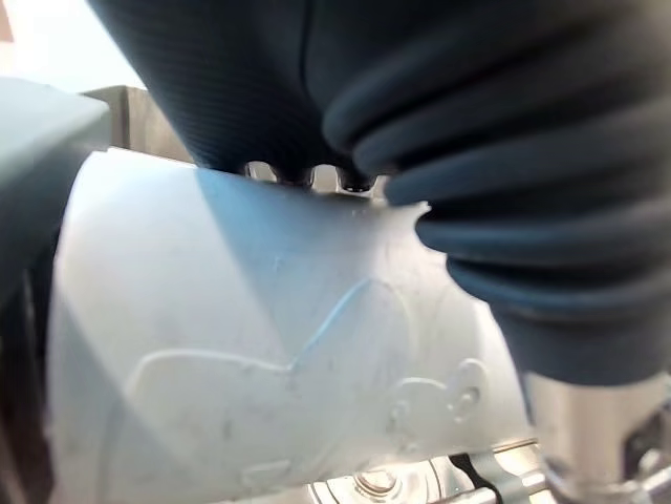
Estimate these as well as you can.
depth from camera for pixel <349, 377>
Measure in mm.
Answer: 82 mm
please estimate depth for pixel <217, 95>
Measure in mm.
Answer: 77 mm
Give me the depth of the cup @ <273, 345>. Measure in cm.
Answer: 7.6 cm
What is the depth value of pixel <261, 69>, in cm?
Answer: 7.1 cm
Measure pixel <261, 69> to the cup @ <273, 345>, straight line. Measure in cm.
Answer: 6.3 cm
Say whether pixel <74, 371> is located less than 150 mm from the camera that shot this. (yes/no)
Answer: yes
